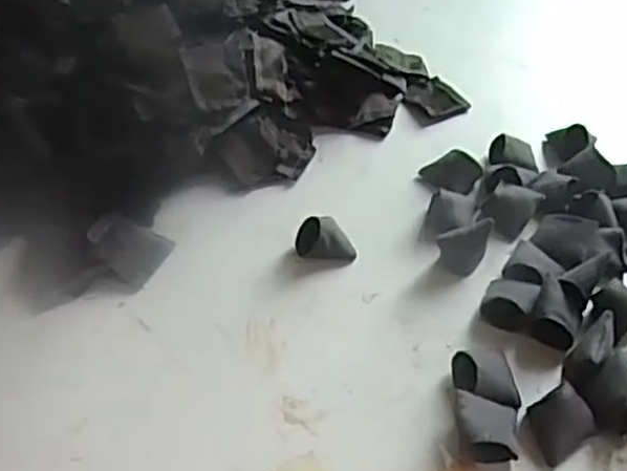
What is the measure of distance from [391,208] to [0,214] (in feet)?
0.970

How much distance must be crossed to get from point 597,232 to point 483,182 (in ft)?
0.333

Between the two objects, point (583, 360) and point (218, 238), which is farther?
point (218, 238)

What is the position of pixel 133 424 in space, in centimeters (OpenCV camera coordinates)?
(-11.0, 11.6, 46.4)

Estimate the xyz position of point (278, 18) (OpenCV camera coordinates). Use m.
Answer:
(-0.031, -0.194, 0.665)

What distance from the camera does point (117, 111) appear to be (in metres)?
0.560

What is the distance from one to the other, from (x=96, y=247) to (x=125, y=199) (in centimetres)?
4.2

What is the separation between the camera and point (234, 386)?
0.478 m

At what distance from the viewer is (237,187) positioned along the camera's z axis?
603 mm

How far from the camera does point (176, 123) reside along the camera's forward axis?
569mm

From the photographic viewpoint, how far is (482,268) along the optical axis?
553mm

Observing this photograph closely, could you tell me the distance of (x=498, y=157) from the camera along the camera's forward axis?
2.024 ft

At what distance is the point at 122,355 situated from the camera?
1.634 ft

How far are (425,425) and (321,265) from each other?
0.465 ft

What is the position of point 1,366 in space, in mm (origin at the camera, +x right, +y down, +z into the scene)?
(-202, 85, 493)

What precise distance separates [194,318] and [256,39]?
246 millimetres

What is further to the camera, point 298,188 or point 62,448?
point 298,188

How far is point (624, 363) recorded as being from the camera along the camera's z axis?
457 mm

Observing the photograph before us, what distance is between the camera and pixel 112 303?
0.525 meters

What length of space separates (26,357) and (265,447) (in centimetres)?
17.3
